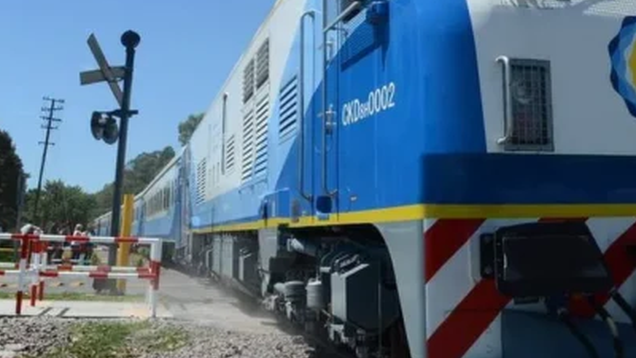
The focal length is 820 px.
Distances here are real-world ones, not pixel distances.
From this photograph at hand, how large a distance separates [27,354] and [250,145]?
317 centimetres

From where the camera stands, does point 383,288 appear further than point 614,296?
Yes

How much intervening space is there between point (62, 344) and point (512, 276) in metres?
6.82

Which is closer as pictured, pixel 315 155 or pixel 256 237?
pixel 315 155

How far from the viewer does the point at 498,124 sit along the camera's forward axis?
4.27 meters

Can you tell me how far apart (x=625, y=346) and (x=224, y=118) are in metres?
8.80

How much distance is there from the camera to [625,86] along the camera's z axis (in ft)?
14.9

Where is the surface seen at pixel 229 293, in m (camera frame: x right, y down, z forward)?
(-1.67, 2.20, 16.40)

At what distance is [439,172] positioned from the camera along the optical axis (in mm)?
4296

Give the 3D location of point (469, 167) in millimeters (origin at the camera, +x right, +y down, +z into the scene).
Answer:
(797, -58, 4275)

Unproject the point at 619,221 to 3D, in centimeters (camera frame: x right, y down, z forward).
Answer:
(170, 25, 450)

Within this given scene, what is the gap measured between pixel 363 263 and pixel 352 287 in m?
0.19

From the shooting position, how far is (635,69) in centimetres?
457

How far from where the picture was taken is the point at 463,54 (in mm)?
4299

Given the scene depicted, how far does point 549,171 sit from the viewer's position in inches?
172

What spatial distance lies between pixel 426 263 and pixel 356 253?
1423mm

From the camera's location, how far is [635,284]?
457cm

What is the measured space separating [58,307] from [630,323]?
9769 millimetres

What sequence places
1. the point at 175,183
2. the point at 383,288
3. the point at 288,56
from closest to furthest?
the point at 383,288 < the point at 288,56 < the point at 175,183

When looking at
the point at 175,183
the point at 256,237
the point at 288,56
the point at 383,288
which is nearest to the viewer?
the point at 383,288

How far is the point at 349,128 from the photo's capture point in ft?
18.6

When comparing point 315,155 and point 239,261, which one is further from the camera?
point 239,261

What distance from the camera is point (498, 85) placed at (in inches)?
169
